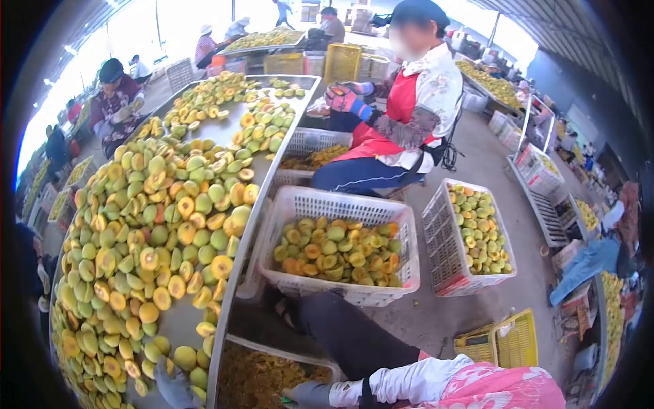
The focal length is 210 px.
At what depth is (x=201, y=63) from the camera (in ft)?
6.458

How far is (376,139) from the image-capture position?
2.731 feet

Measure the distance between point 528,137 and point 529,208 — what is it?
152.0 cm

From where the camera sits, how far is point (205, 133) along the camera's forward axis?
85.2 centimetres

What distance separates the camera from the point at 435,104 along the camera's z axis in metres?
0.542

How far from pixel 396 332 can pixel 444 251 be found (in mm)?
422

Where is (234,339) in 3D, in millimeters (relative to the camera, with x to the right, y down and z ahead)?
(-283, 351, 461)

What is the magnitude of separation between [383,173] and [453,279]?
1.761ft

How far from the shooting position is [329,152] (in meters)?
1.124

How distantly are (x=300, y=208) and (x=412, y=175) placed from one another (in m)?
0.492

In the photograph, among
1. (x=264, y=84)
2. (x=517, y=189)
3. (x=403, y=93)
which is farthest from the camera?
(x=517, y=189)

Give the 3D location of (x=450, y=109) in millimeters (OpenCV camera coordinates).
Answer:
(377, -341, 550)

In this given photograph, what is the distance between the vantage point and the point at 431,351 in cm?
72.7

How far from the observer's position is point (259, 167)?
0.688 m

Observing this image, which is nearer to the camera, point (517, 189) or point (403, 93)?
point (403, 93)

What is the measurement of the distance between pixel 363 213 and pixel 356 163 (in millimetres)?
209

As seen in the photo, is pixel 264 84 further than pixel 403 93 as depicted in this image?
Yes

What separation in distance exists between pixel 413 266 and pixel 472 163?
75.09 inches

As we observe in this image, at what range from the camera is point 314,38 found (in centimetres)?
230.6

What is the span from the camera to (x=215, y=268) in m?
0.438

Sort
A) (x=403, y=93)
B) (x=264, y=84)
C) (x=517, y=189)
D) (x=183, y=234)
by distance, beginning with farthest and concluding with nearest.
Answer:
(x=517, y=189), (x=264, y=84), (x=403, y=93), (x=183, y=234)

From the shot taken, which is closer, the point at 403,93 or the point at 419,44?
the point at 419,44

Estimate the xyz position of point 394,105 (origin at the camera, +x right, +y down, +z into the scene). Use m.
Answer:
(0.226, -0.415, 0.707)
